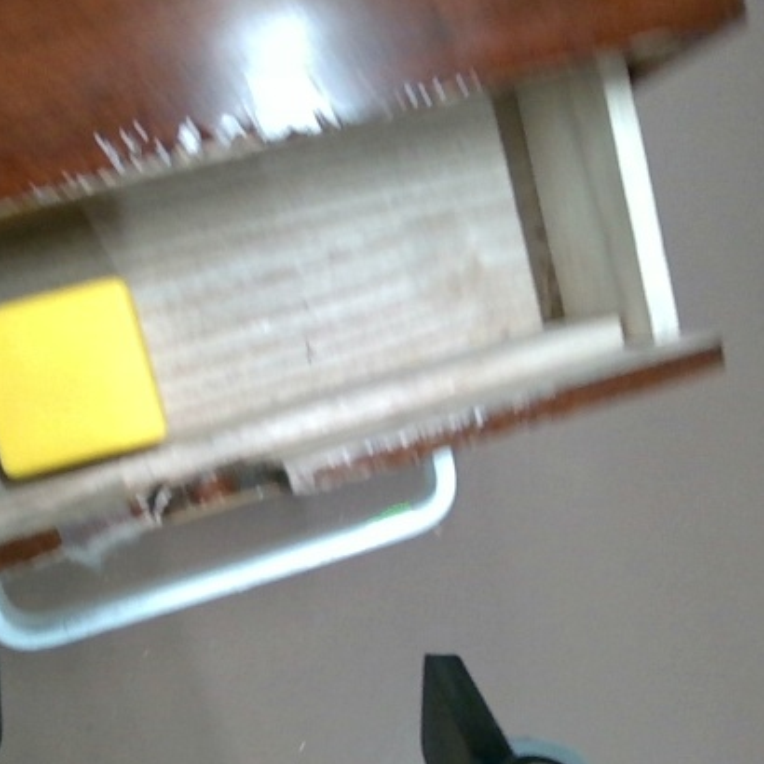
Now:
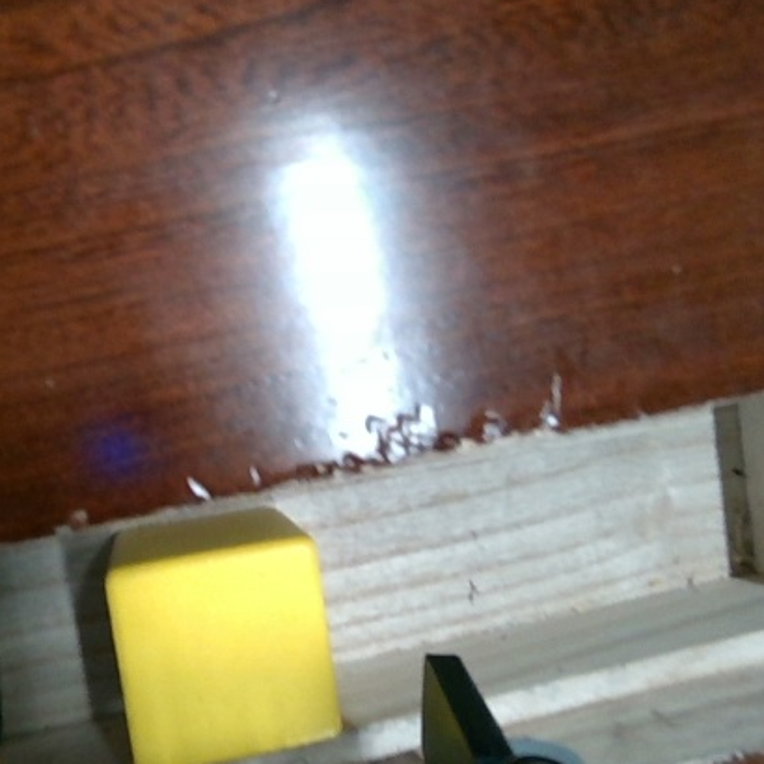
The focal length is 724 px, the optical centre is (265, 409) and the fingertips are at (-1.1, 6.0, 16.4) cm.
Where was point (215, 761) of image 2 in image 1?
[65, 459]
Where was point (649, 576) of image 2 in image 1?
[468, 332]
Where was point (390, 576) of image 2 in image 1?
[235, 345]
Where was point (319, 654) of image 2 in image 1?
[140, 374]
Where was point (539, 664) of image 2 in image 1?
[352, 391]
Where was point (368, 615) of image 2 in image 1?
[219, 379]
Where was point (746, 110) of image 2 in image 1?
out of view
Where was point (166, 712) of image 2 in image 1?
[21, 421]
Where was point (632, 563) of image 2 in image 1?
[451, 322]
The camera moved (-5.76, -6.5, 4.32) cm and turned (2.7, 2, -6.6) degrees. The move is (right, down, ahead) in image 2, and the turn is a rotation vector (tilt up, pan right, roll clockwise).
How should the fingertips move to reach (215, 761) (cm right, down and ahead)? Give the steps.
Match in image 1: (65, 459)
Lens distortion: small
With the camera's turn undone = (65, 459) rotated by (-2.7, -2, 6.6) degrees = (30, 469)
Parallax in y = 469 − 761 = -292 px
Pixels from centre = 469 − 409 = 60 px
Depth = (focal length × move down − pixels from centre × move ahead) / parallax = (724 × (-6.5) − 60 × 4.32) / (-292) = (-4706 − 259.2) / (-292) = -4965.2 / (-292) = 17.0 cm
Right of the camera = (x − centre x) × depth / focal length = (215 − 265) × 17.0 / 724 = -1.2 cm
Down from the camera = (y − centre y) × depth / focal length = (761 − 409) × 17.0 / 724 = 8.3 cm
Offset = (right, down, depth) − fingertips = (-1.2, 8.3, 17.0) − (-1.1, 6.0, 16.4) = (-0.1, 2.3, 0.6) cm
Is that point where the fingertips would close? no
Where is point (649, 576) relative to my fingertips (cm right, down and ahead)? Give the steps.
Match in image 1: (468, 332)
Lens distortion: small
With the camera's turn undone = (468, 332) rotated by (-2.7, -2, 6.6) degrees = (446, 389)
Parallax in x = 446 − 649 = -203 px
Pixels from centre = 446 − 265 = 181 px
Depth = (focal length × move right − pixels from centre × move ahead) / parallax = (724 × (-5.76) − 181 × 4.32) / (-203) = (-4170.24 − 781.92) / (-203) = -4952.16 / (-203) = 24.4 cm
Right of the camera ≈ 13.1 cm
Down from the camera ≈ 5.7 cm
Offset = (right, down, depth) − fingertips = (13.1, 5.7, 24.4) − (-1.1, 6.0, 16.4) = (14.2, -0.3, 8.0) cm
Is that point where the fingertips would close? no
